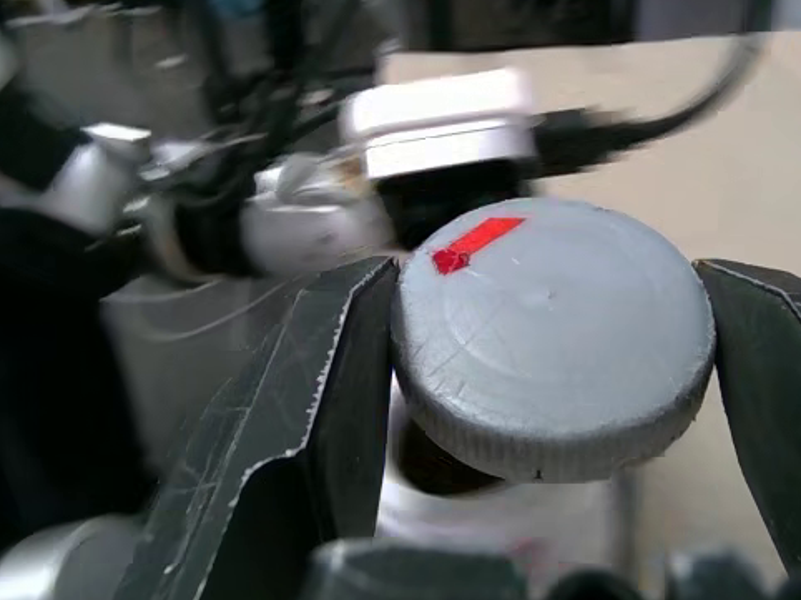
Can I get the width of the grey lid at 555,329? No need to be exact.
approximately 4cm

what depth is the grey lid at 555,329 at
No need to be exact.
approximately 9cm

